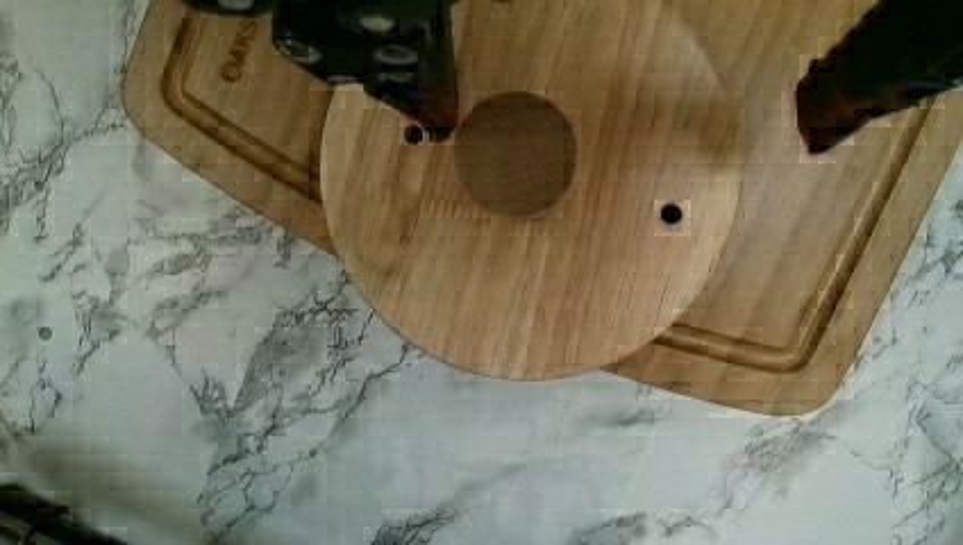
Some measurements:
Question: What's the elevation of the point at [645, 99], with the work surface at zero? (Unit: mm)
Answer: about 66 millimetres

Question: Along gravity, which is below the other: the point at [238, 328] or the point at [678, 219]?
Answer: the point at [238, 328]

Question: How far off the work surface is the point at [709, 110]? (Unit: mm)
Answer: about 64 millimetres

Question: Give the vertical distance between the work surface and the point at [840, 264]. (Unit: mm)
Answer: about 16 millimetres

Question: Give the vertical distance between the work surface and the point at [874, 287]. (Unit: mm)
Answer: about 16 millimetres

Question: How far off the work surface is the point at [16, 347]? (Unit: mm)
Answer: about 0 millimetres

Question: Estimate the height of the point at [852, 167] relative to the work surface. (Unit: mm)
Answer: about 16 millimetres

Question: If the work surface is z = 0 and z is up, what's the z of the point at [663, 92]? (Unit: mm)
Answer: about 66 millimetres

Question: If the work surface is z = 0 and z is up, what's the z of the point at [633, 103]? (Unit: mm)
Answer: about 66 millimetres

